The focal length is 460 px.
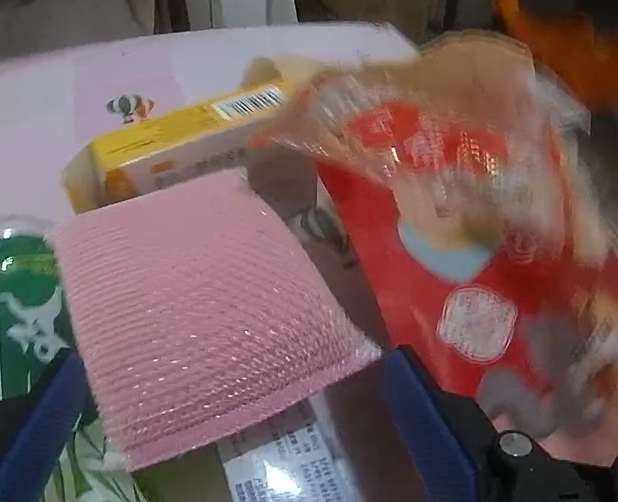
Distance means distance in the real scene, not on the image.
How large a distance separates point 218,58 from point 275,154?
0.954 ft

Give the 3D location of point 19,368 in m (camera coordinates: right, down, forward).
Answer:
(-0.097, 0.042, 0.132)

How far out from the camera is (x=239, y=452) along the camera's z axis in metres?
0.140

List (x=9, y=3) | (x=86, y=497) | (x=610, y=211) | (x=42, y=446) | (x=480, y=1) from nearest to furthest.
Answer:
(x=42, y=446) → (x=86, y=497) → (x=9, y=3) → (x=610, y=211) → (x=480, y=1)

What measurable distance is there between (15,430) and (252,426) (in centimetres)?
8.6

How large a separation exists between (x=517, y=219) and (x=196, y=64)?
13.91 inches

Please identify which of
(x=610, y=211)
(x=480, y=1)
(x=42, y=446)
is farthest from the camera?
(x=480, y=1)

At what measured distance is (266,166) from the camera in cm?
18.6

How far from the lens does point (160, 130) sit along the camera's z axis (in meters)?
0.216

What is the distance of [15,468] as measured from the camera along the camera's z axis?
0.066 m

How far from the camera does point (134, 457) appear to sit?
0.120 metres

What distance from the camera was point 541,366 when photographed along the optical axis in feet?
0.470

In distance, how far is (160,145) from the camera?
0.683 ft

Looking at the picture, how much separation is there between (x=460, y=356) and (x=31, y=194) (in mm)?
291

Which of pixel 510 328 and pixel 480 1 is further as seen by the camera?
pixel 480 1

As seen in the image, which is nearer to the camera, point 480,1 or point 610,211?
point 610,211

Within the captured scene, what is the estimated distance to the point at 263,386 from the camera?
5.49 inches

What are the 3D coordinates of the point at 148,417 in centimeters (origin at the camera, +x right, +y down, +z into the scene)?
(-4.7, 5.1, 12.6)

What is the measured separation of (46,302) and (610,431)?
0.697 ft

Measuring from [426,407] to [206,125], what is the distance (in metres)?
0.176

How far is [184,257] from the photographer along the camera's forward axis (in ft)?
0.510

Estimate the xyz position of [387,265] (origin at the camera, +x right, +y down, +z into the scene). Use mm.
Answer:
(28, 5, 161)

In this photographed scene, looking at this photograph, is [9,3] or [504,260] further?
[9,3]
